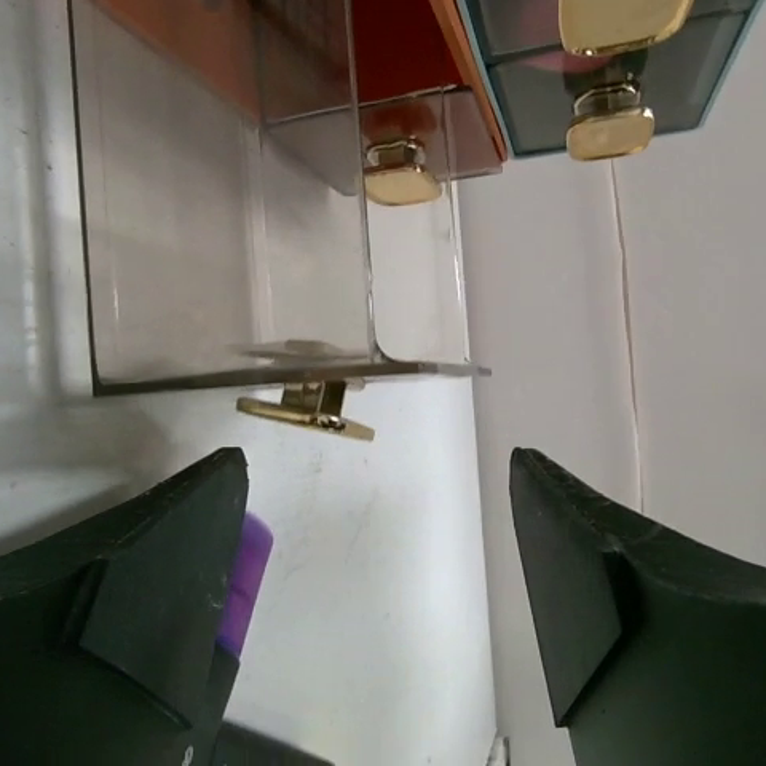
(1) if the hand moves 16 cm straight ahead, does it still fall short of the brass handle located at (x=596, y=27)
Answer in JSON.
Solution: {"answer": false}
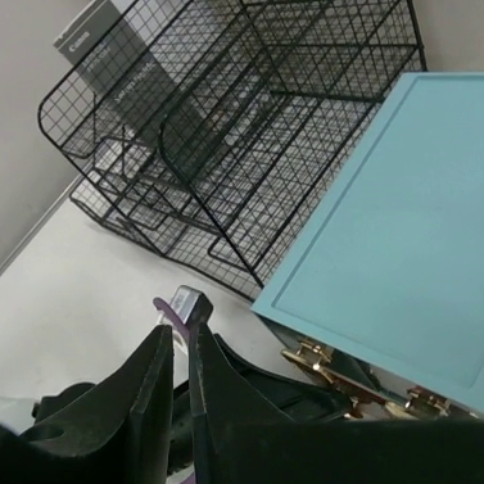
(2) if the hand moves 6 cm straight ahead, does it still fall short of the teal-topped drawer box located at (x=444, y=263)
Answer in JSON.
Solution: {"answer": true}
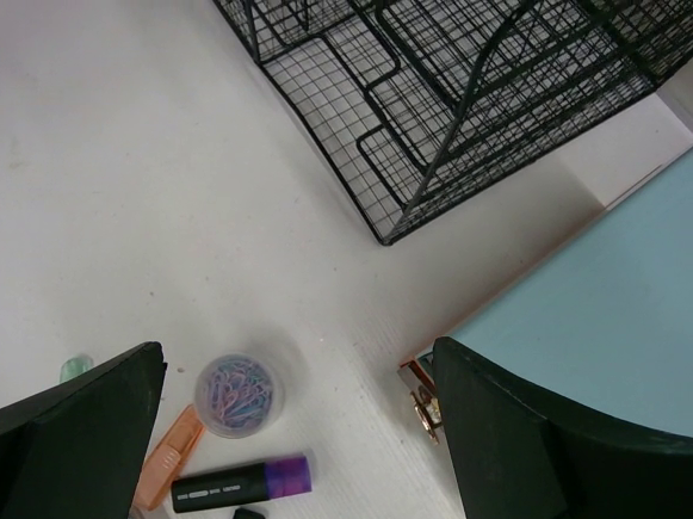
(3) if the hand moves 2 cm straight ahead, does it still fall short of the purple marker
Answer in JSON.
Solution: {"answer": true}
